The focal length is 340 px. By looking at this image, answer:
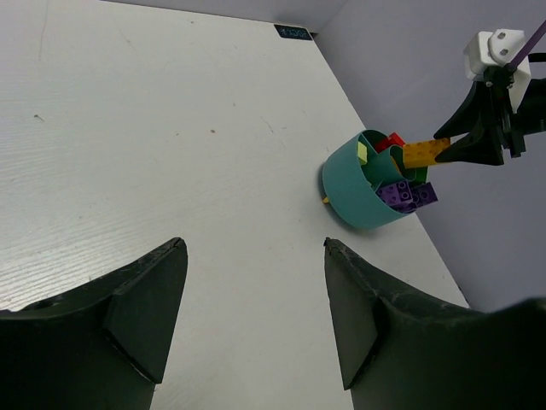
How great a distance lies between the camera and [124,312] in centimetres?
8.6

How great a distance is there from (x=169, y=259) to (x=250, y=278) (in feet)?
0.976

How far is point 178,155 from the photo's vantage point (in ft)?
1.389

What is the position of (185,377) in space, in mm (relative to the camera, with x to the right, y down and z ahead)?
(-80, 166, 327)

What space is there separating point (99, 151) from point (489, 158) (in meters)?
0.465

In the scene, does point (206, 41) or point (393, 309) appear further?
point (206, 41)

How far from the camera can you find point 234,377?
0.354 meters

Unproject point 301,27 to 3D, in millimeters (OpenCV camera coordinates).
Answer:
(78, -402, 741)

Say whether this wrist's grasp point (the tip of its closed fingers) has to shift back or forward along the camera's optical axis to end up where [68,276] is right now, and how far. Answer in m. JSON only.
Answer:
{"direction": "forward", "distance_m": 0.154}

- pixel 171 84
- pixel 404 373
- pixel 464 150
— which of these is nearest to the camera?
pixel 404 373

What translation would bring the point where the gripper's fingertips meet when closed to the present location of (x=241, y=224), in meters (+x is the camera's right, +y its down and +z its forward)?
(-0.028, 0.004, 0.288)

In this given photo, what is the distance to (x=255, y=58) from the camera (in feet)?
1.953

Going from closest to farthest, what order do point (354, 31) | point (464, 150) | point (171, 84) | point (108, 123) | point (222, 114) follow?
point (108, 123) → point (464, 150) → point (171, 84) → point (222, 114) → point (354, 31)

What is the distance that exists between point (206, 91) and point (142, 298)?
0.445 meters

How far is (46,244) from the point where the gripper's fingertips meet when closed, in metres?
0.250

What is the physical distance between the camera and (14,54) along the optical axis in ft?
1.159

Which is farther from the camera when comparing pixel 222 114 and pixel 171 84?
pixel 222 114

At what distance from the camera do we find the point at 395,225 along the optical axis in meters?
0.646

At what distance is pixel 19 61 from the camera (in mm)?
353

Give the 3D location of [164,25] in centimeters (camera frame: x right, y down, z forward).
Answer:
(-15.4, -27.4, 49.8)

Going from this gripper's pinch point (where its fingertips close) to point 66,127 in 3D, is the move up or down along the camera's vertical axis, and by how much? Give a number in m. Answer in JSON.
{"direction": "up", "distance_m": 0.103}

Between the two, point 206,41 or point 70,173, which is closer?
point 70,173

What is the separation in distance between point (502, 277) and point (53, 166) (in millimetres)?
796

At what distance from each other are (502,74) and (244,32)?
0.440 meters

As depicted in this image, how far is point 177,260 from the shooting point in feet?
0.444

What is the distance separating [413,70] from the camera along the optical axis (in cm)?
68.4

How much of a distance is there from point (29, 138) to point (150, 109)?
14.2 cm
